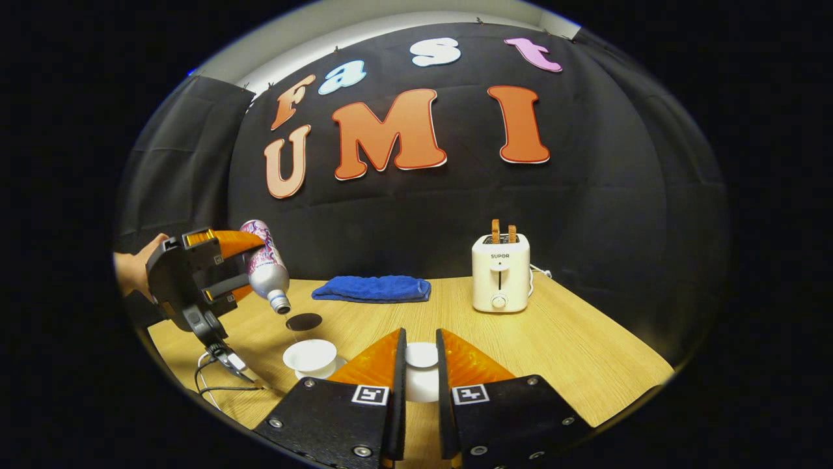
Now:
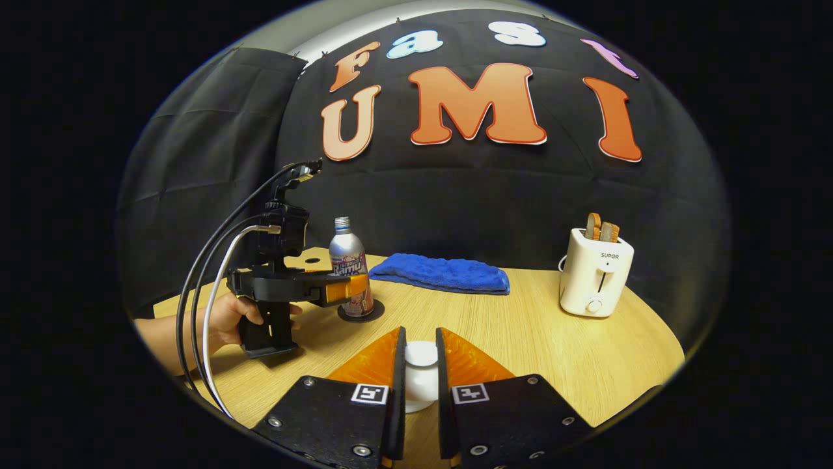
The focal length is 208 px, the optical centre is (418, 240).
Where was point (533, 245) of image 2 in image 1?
[451, 256]
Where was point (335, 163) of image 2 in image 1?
[278, 201]
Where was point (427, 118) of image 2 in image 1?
[346, 155]
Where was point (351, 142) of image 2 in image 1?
[289, 180]
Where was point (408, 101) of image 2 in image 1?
[332, 139]
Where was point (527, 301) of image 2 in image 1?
[444, 304]
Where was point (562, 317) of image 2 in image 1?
[474, 315]
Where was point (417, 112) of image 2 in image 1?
[339, 149]
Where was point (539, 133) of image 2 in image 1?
[439, 155]
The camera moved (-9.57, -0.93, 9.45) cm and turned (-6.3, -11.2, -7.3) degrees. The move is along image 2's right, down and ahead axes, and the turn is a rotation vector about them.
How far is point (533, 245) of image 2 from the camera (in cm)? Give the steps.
In image 1: (451, 256)
Lens distortion: too large to triangulate
Depth by eye ≈ 50.2 cm
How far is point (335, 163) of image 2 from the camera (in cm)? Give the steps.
In image 1: (278, 201)
Lens distortion: too large to triangulate
Depth by eye ≈ 67.8 cm
